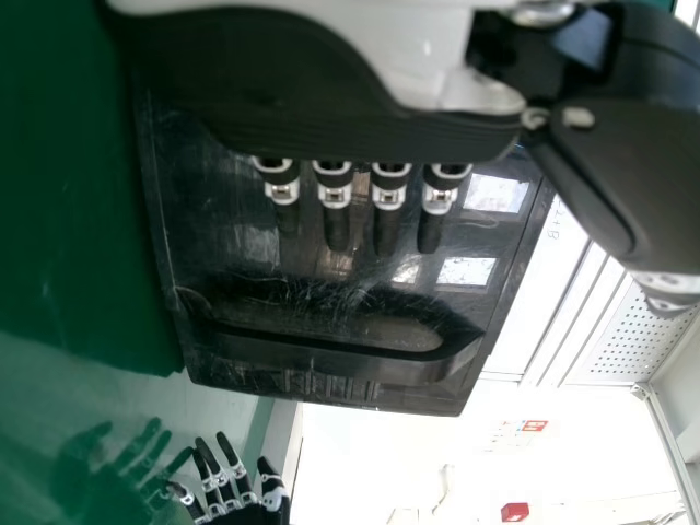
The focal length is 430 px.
Question: At which pixel can you see the handle, and how far away, in inches? It may not be in the frame, in which case answer "absent".
Answer: [329, 350], 10 inches

Question: Given 20 inches, is the spot at pixel [645, 368] nearer the camera than that? (yes/no)
Answer: no

Question: In this picture, how far from the camera is the spot at pixel [347, 486]? No need to be exact. Tell me briefly.
Answer: The distance between the lens and the spot at pixel [347, 486] is 39 inches.

Question: Find the depth of the wad located at [552, 153]. No need to be exact. Tell me briefly. It may not be in the frame, in which case answer "absent".
Answer: absent

